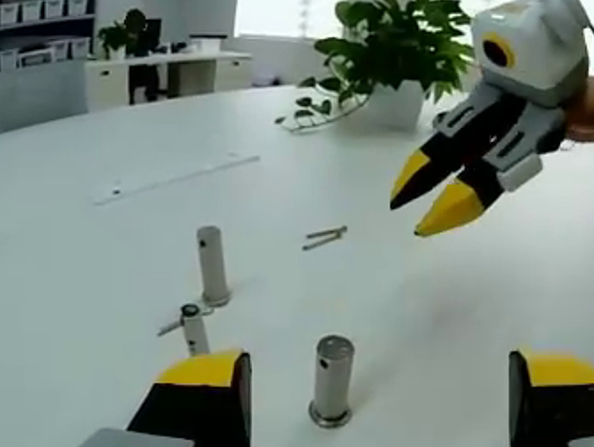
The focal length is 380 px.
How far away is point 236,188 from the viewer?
0.51 meters

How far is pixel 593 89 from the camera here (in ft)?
0.64

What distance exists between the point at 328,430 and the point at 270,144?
1.886 feet

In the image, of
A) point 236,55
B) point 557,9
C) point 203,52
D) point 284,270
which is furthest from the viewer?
point 203,52

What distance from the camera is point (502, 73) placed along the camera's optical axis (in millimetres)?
222

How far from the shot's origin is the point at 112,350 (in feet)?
0.82

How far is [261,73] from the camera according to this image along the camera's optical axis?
3.65m

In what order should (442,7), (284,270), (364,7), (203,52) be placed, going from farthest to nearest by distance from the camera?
(203,52)
(364,7)
(442,7)
(284,270)

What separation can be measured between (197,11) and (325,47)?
4488mm

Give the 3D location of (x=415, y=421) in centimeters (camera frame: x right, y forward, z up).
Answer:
(6.9, 20.6, -12.8)

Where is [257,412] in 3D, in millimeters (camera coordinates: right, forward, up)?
(-29, 215, -119)

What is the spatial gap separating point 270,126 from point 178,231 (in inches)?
18.73

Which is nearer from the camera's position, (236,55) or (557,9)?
(557,9)

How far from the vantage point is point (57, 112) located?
2.902ft

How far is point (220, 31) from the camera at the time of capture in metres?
4.06

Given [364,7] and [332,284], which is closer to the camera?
[332,284]

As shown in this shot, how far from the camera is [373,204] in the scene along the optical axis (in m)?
0.49

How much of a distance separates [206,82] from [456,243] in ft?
10.61

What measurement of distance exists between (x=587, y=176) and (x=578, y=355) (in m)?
0.65

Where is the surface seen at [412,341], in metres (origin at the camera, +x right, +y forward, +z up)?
(0.086, 0.270, -0.093)

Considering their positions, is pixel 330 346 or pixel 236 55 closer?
pixel 330 346

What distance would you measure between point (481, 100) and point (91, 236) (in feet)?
1.36

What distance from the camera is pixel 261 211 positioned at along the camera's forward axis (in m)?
0.46
